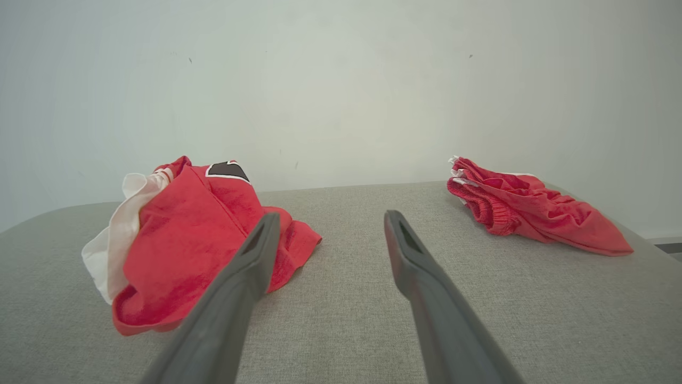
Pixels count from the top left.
- how far apart the jersey near <180, 250> and pixel <175, 87>
A rough figure will do.
- Around 21 in.
- Give an estimate of the distance between pixel <188, 128> and pixel <407, 17>. A rough figure will do.
- Around 21 in.
- How far is pixel <188, 128> from me, looking through this camera? A rough figure will do.
- Around 24 in.
- I'm checking: the jersey near <180, 250> further than 10 in from the camera?
- No.
- Is pixel <430, 190> more than 31 in from where the picture was taken?
- No.
- If you measured straight from pixel <580, 169> to pixel <185, 233> with a ruler, what would you get? A rough figure will do.
- Around 32 in.
- i need the depth for pixel <185, 233>
A rough figure will do.
- Around 8 in.
- Pixel <175, 87> is how far from the camera? A rough figure will do.
- Around 22 in.
